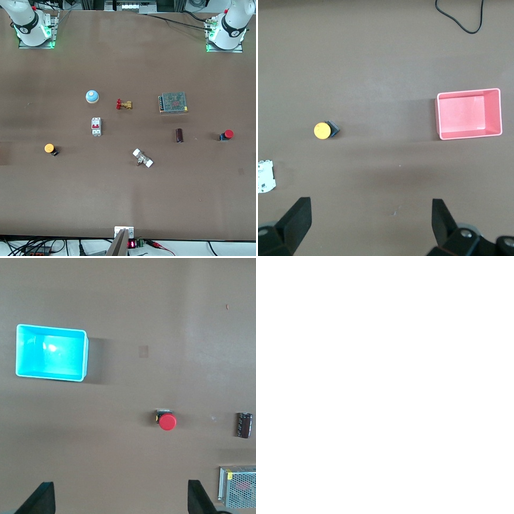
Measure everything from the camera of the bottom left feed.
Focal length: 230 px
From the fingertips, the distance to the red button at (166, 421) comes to 34.9 centimetres.
